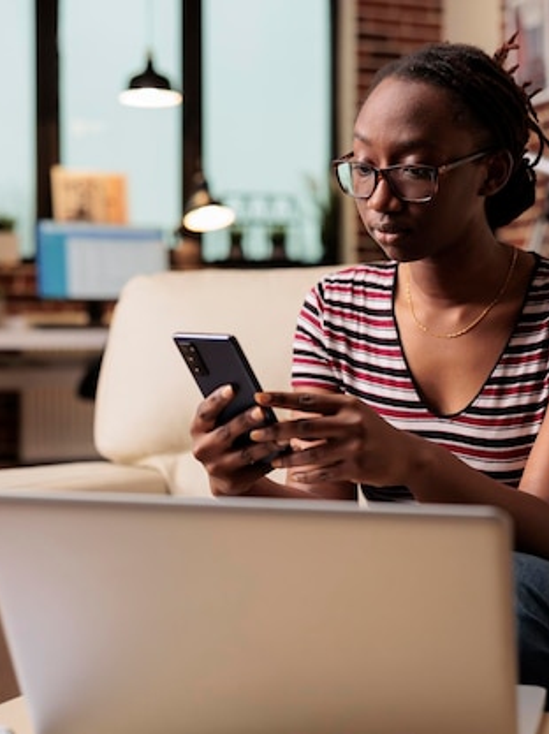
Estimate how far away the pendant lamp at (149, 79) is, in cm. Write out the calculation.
Endpoints: (118, 97), (182, 97)
True size ≈ 23.4 cm
Size in the image = 182 − 118 = 64 px
Focal length ≈ 1300 px
Distance = focal length × true size ÷ size in the image = 1300 × 23.4 ÷ 64 = 475.3 cm
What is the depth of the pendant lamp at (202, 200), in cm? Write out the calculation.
Endpoints: (200, 172), (200, 233)
True size ≈ 20.1 cm
Size in the image = 233 − 172 = 61 px
Distance = focal length × true size ÷ size in the image = 1300 × 20.1 ÷ 61 = 428.4 cm
